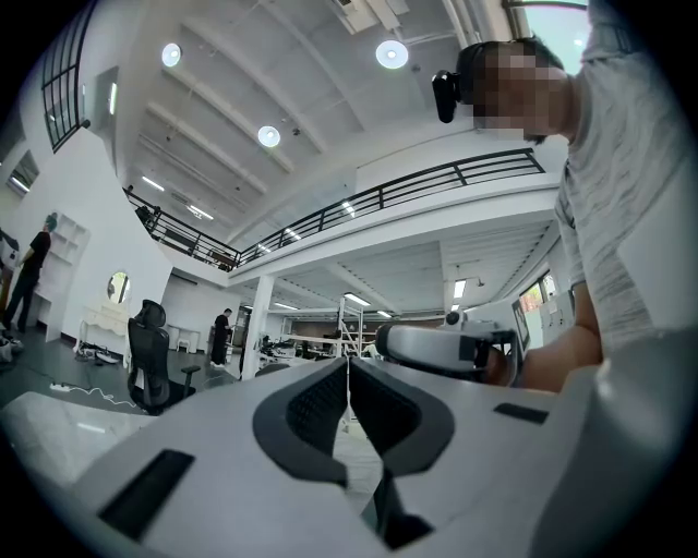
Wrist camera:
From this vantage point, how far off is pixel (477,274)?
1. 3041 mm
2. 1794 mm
1
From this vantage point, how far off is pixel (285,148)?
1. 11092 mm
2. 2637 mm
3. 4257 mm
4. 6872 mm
3
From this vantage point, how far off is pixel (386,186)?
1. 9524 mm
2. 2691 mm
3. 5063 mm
2
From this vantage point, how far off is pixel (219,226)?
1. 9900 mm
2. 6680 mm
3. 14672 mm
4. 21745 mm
2
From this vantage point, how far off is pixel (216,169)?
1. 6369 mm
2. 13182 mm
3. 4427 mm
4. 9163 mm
3
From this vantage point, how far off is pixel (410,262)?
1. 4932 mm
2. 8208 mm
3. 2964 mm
3
